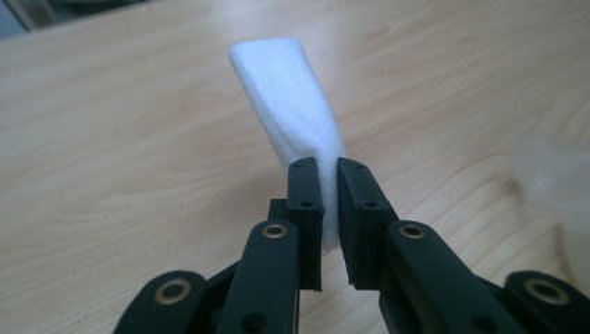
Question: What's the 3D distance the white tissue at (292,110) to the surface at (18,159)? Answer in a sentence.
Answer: Between the white tissue at (292,110) and the surface at (18,159), the distance is 200 mm.

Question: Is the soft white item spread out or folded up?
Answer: Folded into a narrow strip

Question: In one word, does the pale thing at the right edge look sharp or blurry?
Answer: Blurry

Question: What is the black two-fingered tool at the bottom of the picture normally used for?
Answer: It is used for gripping and moving objects.

